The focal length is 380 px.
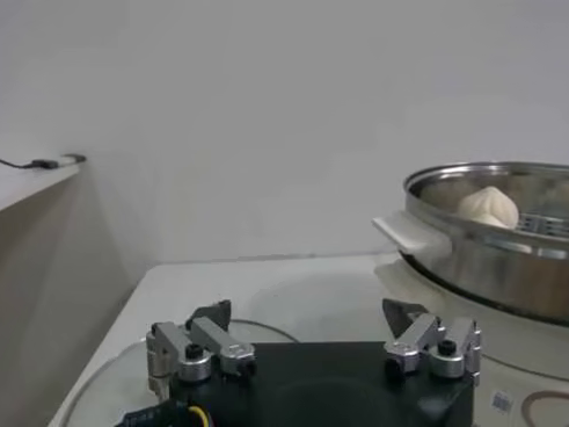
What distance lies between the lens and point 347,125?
0.70 meters

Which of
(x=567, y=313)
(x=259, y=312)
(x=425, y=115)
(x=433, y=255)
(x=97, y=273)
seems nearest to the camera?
(x=567, y=313)

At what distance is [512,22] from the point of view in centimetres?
65.9

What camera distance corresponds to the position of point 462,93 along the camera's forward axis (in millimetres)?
692

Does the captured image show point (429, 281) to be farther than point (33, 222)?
No

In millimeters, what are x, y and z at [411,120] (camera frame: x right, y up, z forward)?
(235, 171, 704)

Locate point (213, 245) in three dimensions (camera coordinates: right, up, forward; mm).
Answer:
(-142, -64, 769)

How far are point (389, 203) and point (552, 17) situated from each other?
0.42m

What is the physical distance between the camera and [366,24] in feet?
2.13

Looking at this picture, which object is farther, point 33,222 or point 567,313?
point 33,222

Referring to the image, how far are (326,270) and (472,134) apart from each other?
1.233 ft

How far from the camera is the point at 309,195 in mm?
743

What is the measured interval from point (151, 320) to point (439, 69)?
2.120 feet

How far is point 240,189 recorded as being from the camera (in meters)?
0.73

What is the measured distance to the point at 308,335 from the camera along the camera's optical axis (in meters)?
0.54

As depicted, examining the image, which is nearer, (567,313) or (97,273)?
(567,313)

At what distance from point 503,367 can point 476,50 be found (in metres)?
0.56

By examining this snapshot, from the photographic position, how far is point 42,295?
31.08 inches

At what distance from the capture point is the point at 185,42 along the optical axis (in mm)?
647

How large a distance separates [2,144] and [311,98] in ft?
1.86

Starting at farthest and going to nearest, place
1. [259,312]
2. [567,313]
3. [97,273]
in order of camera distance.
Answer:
[97,273] → [259,312] → [567,313]

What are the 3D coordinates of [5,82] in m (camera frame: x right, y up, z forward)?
(-0.482, 0.225, 0.658)

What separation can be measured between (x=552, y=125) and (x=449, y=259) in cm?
55.6
